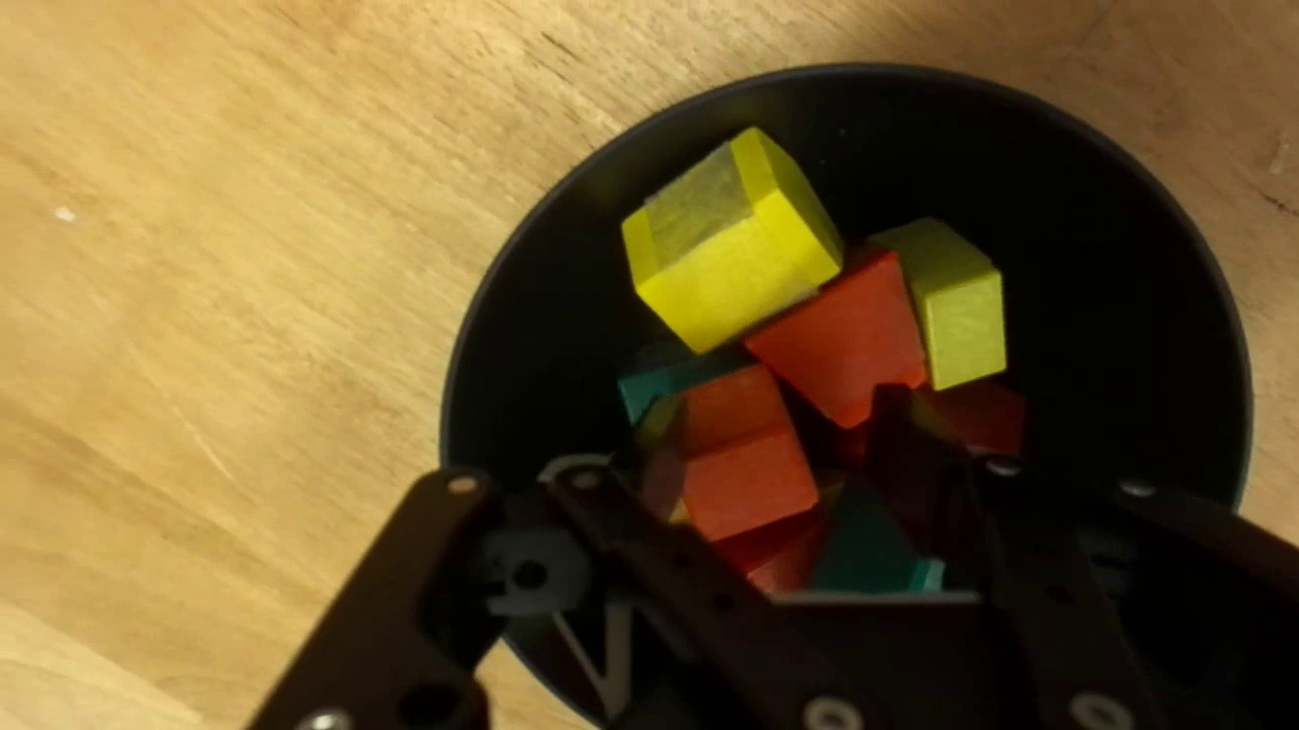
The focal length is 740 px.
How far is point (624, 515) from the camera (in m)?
0.109
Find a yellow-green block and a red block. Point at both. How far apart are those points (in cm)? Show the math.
Yellow-green block: pixel (733, 241), depth ~ 15.6 cm
Red block: pixel (840, 346), depth ~ 17.6 cm
Gap in the image plane ~ 3.5 cm
Depth gap = 17.6 - 15.6 = 2.0 cm
Total distance = sqrt(gap in the image plane**2 + depth gap**2) = sqrt(3.5**2 + 2.0**2) = 4.0 cm
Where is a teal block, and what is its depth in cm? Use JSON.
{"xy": [868, 561], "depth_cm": 18.9}
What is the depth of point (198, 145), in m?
0.211
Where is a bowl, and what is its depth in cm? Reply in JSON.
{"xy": [917, 143], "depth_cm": 16.2}
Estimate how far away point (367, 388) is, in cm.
23.2
